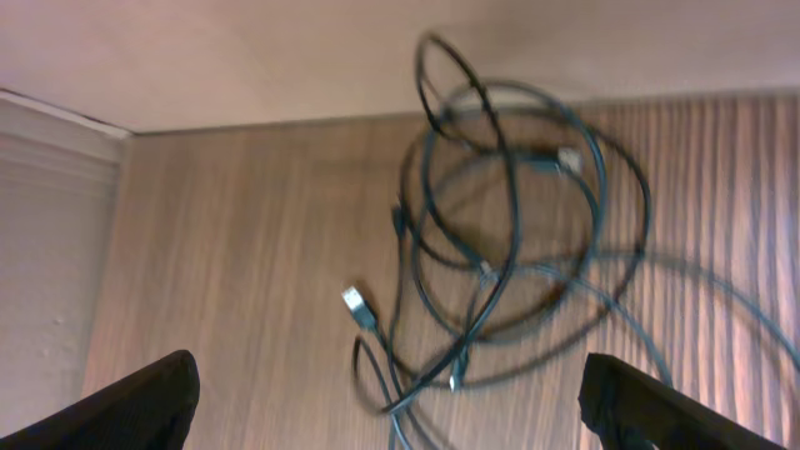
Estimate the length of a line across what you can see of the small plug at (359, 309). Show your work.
Actual span ~ 3.7 cm
Opposite edges: (346, 289), (373, 330)
Span in pixels = sqrt((373 - 346)**2 + (330 - 289)**2) = 49 px
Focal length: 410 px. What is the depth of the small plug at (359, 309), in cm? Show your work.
Distance from the camera = focal length * actual span / span in pixels = 410 * 3.7 / 49 = 31.0 cm
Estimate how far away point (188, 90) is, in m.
0.318
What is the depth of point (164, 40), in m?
0.243
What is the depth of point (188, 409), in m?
0.090
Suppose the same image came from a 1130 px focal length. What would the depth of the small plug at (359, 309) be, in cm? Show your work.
Distance from the camera = focal length * actual span / span in pixels = 1130 * 3.7 / 49 = 85.3 cm
